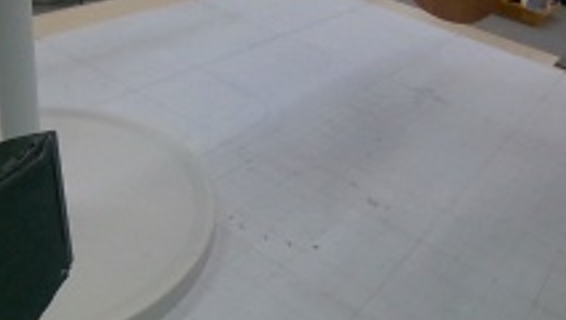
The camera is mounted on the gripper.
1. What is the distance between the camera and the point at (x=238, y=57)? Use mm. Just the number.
550
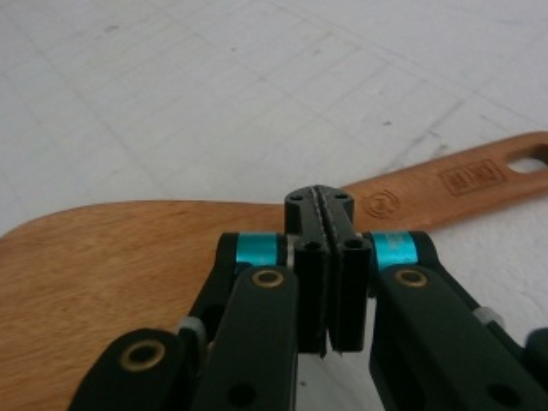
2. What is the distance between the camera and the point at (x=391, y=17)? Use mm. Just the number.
195
